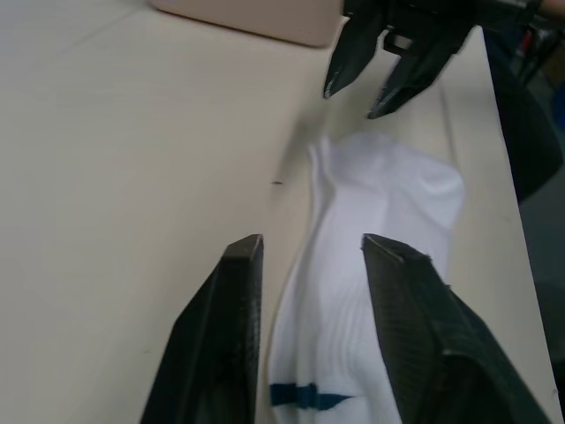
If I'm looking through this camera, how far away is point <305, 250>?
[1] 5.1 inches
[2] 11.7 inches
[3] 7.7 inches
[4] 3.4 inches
3
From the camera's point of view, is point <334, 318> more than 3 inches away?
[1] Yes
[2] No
1
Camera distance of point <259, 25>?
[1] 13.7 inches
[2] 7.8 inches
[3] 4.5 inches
1
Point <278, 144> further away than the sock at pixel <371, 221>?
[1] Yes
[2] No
1
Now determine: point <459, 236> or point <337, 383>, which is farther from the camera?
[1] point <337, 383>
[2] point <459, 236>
2
